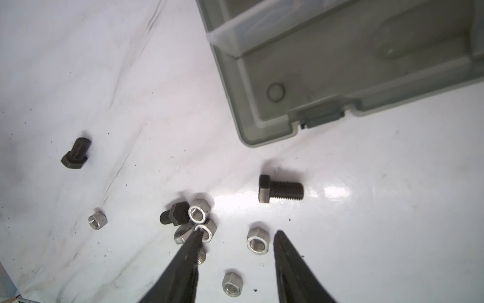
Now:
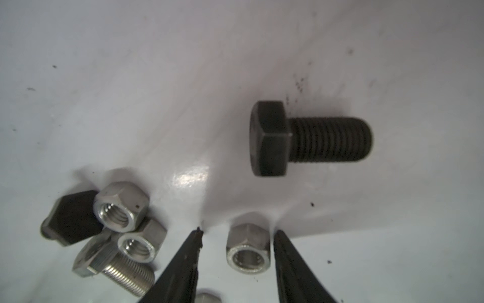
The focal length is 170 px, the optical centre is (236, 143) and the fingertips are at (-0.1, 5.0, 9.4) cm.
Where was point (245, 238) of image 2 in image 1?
[256, 233]
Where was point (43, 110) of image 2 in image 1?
[174, 165]
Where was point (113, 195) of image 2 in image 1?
[198, 204]
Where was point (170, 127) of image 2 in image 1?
[225, 177]
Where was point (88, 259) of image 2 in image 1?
[181, 235]
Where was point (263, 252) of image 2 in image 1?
[265, 241]
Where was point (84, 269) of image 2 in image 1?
[179, 239]
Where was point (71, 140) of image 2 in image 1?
[182, 178]
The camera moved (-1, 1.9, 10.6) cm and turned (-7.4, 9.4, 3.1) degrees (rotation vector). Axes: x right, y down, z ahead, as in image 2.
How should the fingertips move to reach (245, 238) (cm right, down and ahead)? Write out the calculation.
Same point in image 1: (256, 233)
Lens distortion: small, but non-square pixels can throw off triangulation
Estimated depth ~ 8.9 cm
Right of the camera ~ 0.5 cm
Down from the camera ~ 4.7 cm
From the fingertips = (right, down, depth) - fingertips = (0.5, 4.7, 8.9) - (-0.1, 5.0, 9.4) = (0.6, -0.3, -0.5) cm
Would the fingertips close on that exact spot? yes
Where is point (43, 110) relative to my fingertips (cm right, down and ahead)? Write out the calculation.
Same point in image 1: (174, 165)
Lens distortion: small
Corrected for the turn = (174, 165) rotated by (7.4, -9.4, -3.1) degrees = (142, 148)
Parallax in x = 142 - 43 = 99 px
Pixels from centre = 142 - 236 = -94 px
Depth = (focal length * move right - pixels from centre * move ahead) / parallax = (170 * (-1) - (-94) * 10.6) / 99 = (-170 - (-996.4)) / 99 = 826.4 / 99 = 8.3 cm
Right of the camera = (x - centre x) * depth / focal length = (43 - 236) * 8.3 / 170 = -9.4 cm
Down from the camera = (y - centre y) * depth / focal length = (110 - 143) * 8.3 / 170 = -1.6 cm
From the fingertips = (right, down, depth) - fingertips = (-9.4, -1.6, 8.3) - (-0.1, 5.0, 9.4) = (-9.3, -6.6, -1.1) cm
Would the fingertips close on that exact spot? no
